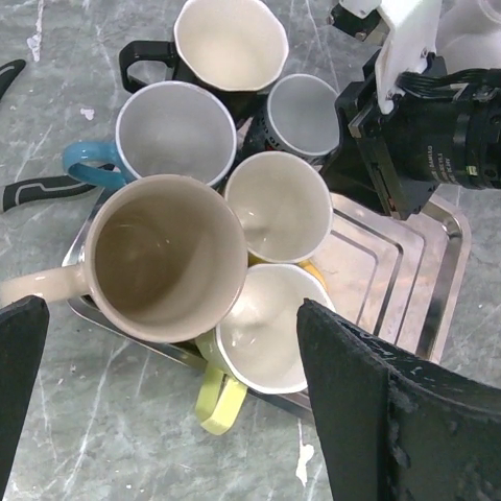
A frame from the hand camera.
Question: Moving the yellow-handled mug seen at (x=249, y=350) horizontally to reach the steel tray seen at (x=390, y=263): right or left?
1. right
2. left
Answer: 1

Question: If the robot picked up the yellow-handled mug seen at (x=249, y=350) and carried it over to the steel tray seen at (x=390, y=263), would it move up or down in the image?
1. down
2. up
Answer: 2

